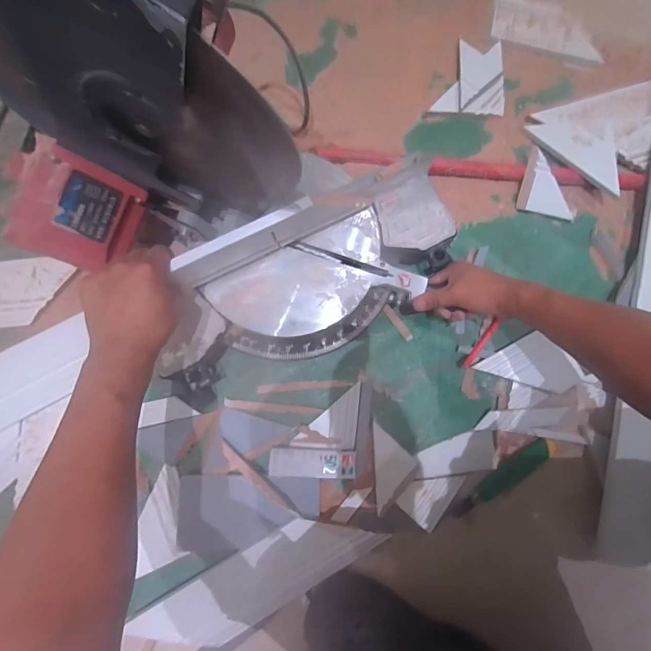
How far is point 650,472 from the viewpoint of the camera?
0.504 metres

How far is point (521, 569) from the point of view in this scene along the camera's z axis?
54.0 centimetres

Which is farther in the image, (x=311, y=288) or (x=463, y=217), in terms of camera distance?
(x=463, y=217)

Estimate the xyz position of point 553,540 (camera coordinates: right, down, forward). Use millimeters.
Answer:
(348, 328, 536)

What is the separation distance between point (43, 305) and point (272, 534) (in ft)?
1.553

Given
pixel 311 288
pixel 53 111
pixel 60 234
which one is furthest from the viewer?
pixel 311 288

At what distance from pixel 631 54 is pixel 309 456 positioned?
847 mm

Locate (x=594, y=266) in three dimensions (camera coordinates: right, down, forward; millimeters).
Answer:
(450, -98, 588)

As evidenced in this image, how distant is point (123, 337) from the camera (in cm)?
36.1

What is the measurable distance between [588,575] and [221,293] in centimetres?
68.0

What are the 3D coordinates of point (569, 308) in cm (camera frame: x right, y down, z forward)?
(26.3, -1.8, 37.9)

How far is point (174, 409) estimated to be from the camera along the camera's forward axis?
1.815 ft

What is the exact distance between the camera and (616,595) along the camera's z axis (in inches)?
20.37

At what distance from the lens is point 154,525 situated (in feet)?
1.764

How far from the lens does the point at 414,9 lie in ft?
2.104

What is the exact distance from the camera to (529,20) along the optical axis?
61.7cm

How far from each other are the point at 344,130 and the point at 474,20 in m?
0.303

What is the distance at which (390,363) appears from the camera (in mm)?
568

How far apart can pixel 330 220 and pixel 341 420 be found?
0.951ft

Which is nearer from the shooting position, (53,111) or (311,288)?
(53,111)

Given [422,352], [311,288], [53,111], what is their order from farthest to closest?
[422,352]
[311,288]
[53,111]

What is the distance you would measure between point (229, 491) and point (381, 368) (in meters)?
0.285

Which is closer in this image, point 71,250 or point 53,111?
point 53,111
